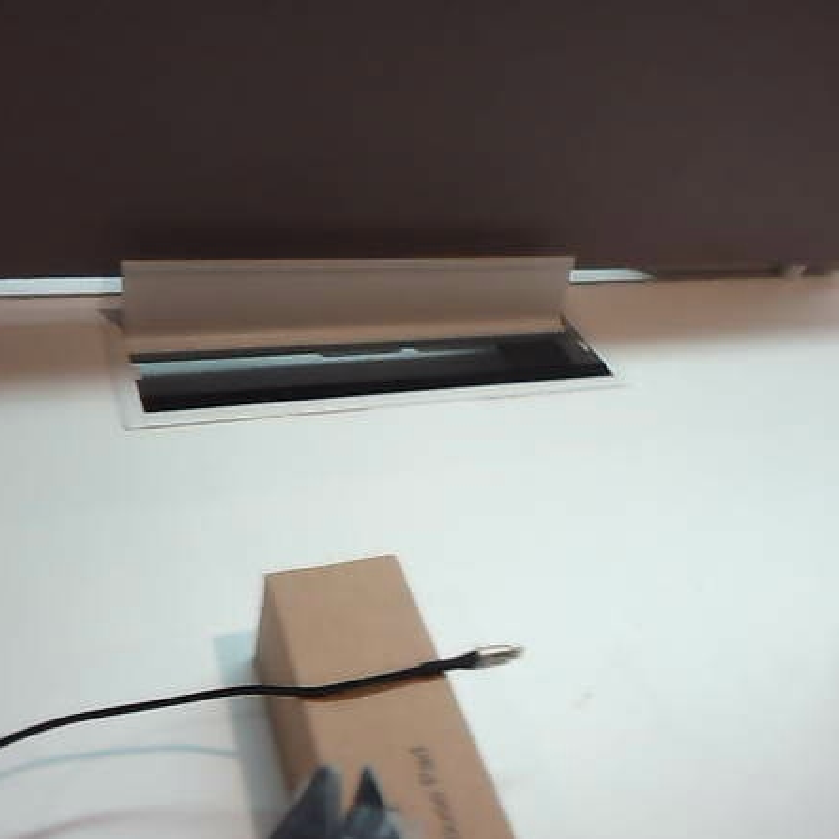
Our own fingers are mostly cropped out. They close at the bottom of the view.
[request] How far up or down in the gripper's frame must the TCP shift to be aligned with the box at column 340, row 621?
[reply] 6.8 in down
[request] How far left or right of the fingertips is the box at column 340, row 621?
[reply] 1.3 in to the left
